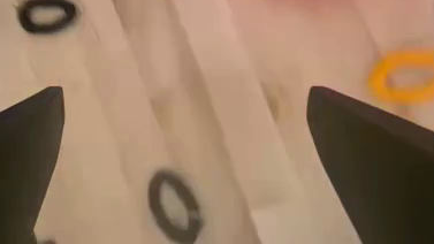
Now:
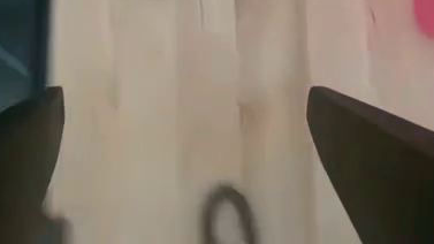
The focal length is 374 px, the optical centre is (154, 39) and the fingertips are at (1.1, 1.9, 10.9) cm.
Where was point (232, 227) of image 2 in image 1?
[176, 201]
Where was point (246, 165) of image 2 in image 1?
[170, 148]
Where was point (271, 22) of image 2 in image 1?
[153, 28]
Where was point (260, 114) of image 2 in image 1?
[166, 104]
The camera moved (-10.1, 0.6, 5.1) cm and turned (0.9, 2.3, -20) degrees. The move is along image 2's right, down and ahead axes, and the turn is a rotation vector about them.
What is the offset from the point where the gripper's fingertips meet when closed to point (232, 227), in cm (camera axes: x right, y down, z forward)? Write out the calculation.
Match in image 1: (176, 201)
Lens distortion: small
Corrected for the turn = (176, 201) rotated by (-0.9, -2.3, 20) degrees = (103, 203)
Shift in x = 103 - 232 = -129 px
Pixels from centre = 103 - 154 = -51 px
Depth = (focal length × move right - pixels from centre × move ahead) / shift = (374 × (-10.1) - (-51) × 5.1) / (-129) = (-3777.4 - (-260.1)) / (-129) = -3517.3 / (-129) = 27.3 cm
Right of the camera ≈ 5.8 cm
Down from the camera ≈ 13.9 cm
From the fingertips = (right, down, depth) - fingertips = (5.8, 13.9, 27.3) - (1.1, 1.9, 10.9) = (4.7, 12.0, 16.4) cm
Between the fingers? no
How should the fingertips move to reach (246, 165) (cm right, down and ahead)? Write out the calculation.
Match in image 1: (170, 148)
Lens distortion: small
Corrected for the turn = (170, 148) rotated by (-0.9, -2.3, 20) degrees = (116, 151)
Shift in x = 116 - 246 = -130 px
Pixels from centre = 116 - 154 = -38 px
Depth = (focal length × move right - pixels from centre × move ahead) / shift = (374 × (-10.1) - (-38) × 5.1) / (-130) = (-3777.4 - (-193.8)) / (-130) = -3583.6 / (-130) = 27.6 cm
Right of the camera ≈ 6.9 cm
Down from the camera ≈ 9.4 cm
From the fingertips = (right, down, depth) - fingertips = (6.9, 9.4, 27.6) - (1.1, 1.9, 10.9) = (5.8, 7.5, 16.7) cm
Between the fingers? no
